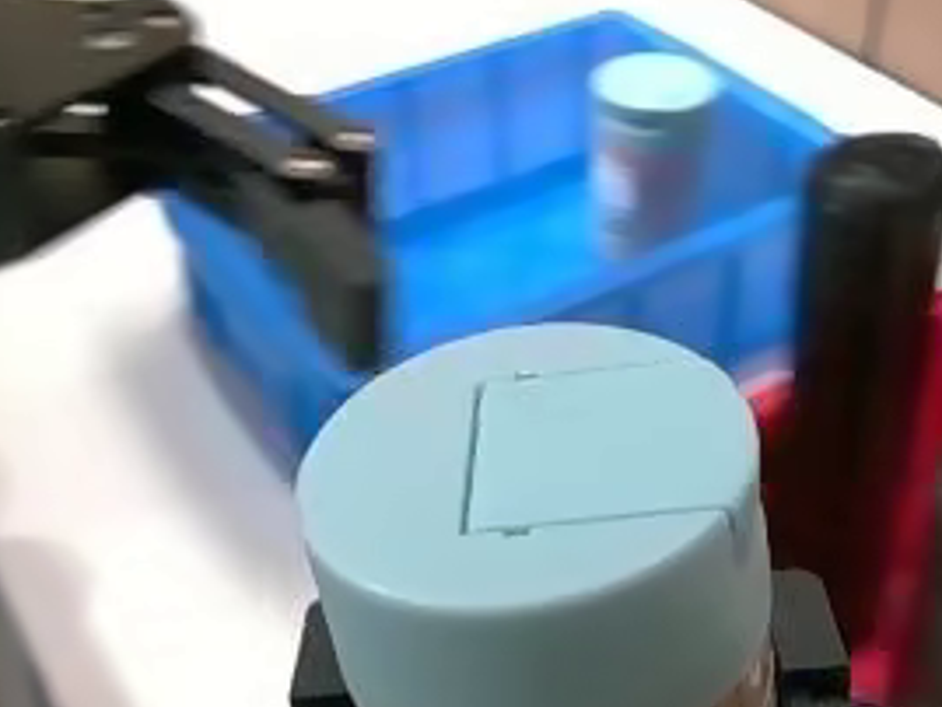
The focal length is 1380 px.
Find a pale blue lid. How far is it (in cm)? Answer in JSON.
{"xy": [530, 502], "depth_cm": 12.8}
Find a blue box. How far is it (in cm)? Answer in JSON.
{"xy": [485, 131], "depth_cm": 62.0}
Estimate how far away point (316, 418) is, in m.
0.454
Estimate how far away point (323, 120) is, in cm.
21.1
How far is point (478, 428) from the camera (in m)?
0.139
